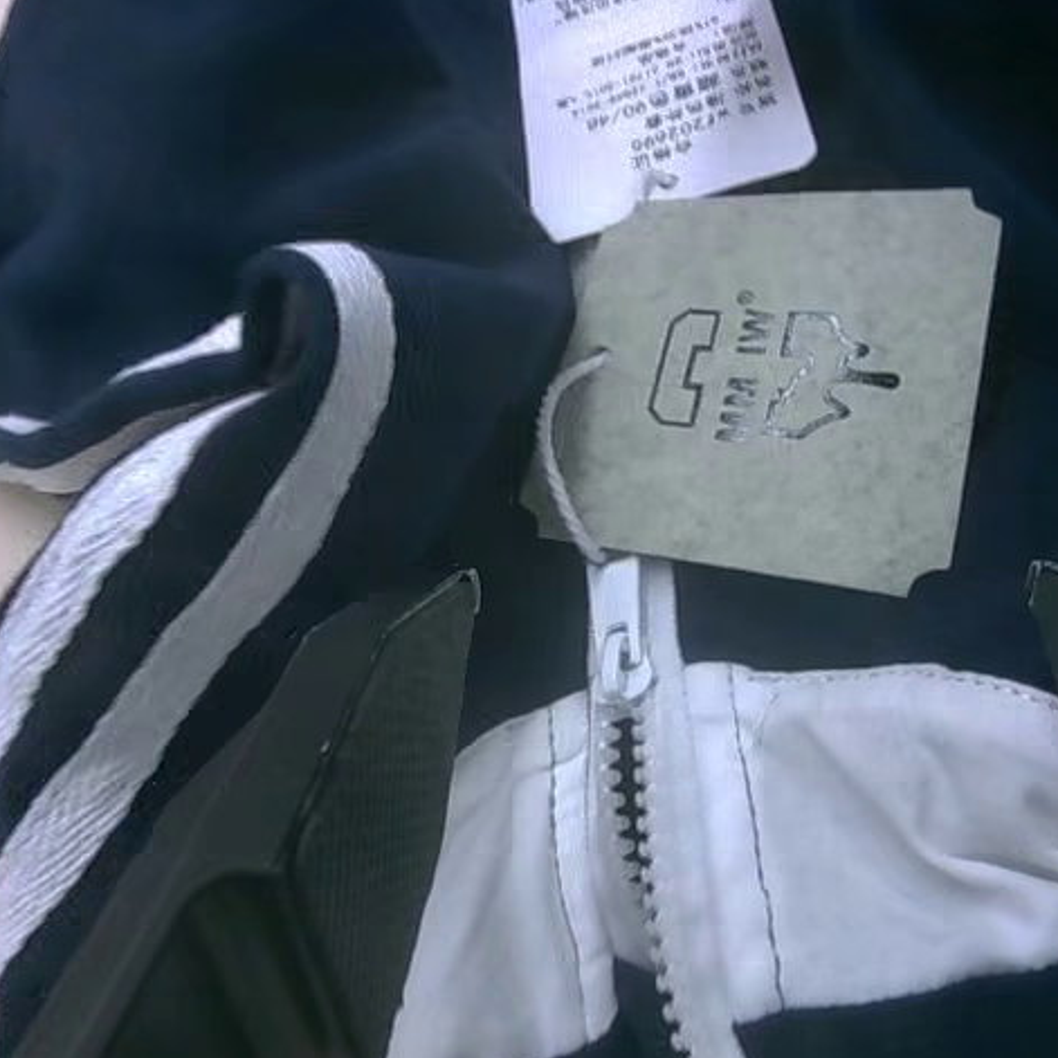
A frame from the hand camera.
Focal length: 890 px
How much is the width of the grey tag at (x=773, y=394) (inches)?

2.5 inches

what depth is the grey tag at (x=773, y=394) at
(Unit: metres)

0.133 metres

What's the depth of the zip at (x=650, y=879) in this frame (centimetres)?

11.4 centimetres

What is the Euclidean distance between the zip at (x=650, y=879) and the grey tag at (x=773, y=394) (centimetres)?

7.1 centimetres

